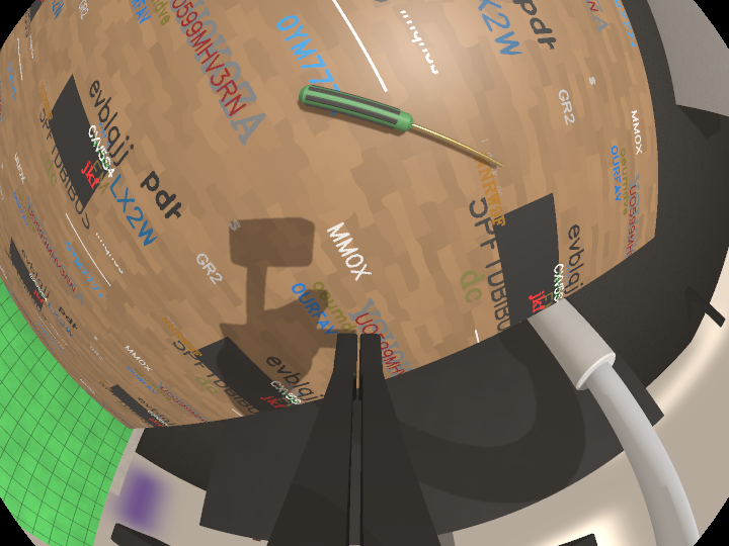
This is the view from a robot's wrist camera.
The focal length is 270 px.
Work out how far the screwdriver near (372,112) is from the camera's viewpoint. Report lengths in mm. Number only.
135
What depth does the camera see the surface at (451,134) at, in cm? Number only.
15
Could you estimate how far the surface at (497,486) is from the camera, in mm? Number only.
307
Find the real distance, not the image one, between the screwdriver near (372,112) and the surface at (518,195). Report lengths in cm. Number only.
13
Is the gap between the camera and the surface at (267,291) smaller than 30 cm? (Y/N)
Y
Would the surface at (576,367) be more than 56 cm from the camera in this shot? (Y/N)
N
